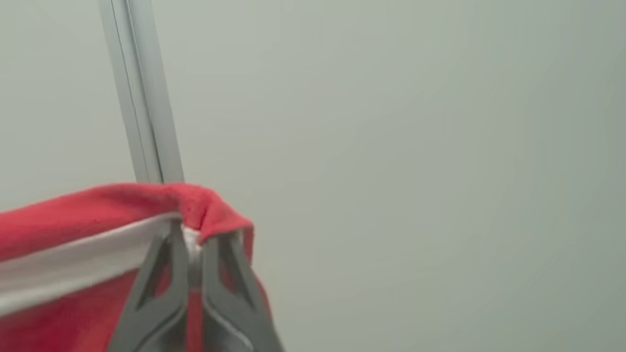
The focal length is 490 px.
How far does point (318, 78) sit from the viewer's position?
648 mm

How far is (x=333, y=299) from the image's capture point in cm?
68.9

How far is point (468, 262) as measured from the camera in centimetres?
68.8

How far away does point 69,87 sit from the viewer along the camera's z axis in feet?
2.062

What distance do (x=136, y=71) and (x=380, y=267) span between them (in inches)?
16.54

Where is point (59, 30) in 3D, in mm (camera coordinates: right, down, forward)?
(-343, -203, 618)

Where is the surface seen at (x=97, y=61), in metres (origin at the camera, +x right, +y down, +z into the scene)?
(-0.291, -0.158, 0.627)

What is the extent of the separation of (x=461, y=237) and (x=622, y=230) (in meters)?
0.184

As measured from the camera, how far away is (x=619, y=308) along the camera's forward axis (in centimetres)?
70.2

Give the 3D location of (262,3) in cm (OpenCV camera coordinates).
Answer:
(-6.4, -22.0, 63.2)

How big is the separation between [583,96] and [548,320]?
0.921 ft

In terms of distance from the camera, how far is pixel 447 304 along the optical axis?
27.36 inches

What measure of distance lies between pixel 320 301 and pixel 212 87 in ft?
1.070

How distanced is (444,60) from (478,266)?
0.862ft

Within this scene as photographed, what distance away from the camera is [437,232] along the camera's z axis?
681 mm

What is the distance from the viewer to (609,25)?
65.5cm

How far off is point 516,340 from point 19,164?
2.365 ft

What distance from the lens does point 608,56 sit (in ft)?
2.163
